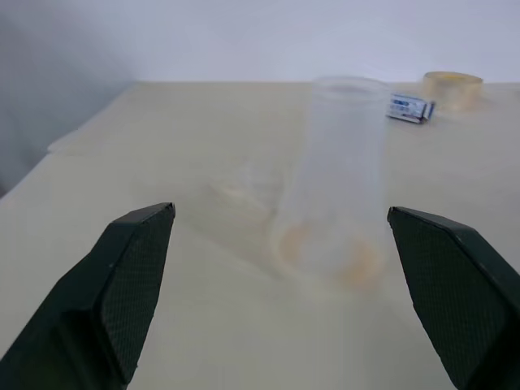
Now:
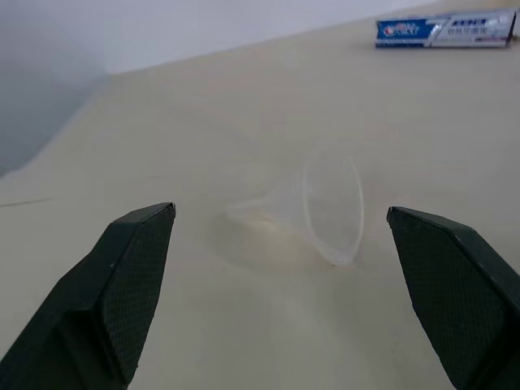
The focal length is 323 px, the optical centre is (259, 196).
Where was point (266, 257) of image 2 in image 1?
[227, 203]
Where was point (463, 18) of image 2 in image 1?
[397, 98]
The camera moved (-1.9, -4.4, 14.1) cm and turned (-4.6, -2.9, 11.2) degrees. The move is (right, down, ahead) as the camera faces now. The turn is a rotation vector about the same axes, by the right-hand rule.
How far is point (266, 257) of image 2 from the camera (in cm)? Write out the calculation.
Same point in image 1: (227, 203)
Lens distortion: small
With the camera's turn undone = (227, 203) rotated by (4.6, 2.9, -11.2) degrees = (243, 182)
Disparity in y = 182 - 257 = -75 px
Pixels from centre = 182 - 196 = -14 px
Depth = (focal length * move down - pixels from centre * move ahead) / disparity = (323 * (-4.4) - (-14) * 14.1) / (-75) = (-1421.2 - (-197.4)) / (-75) = -1223.8 / (-75) = 16.3 cm
